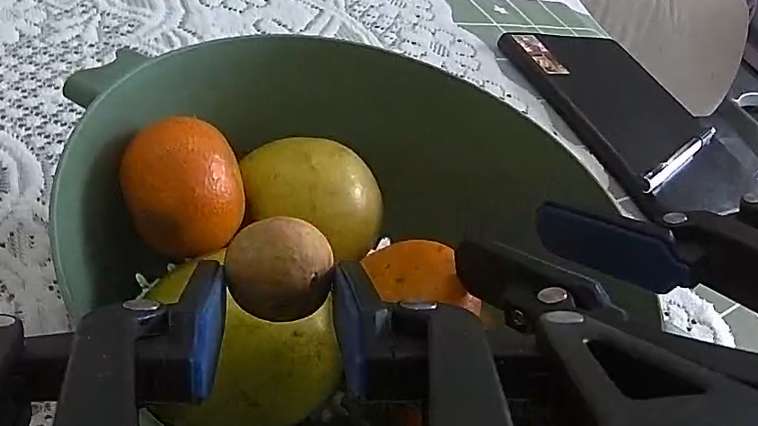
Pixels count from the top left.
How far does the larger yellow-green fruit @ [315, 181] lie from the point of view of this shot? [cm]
About 23 cm
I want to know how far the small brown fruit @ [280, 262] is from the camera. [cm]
About 14 cm
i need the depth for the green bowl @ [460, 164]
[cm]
About 28 cm
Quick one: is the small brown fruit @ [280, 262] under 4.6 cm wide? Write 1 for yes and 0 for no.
1
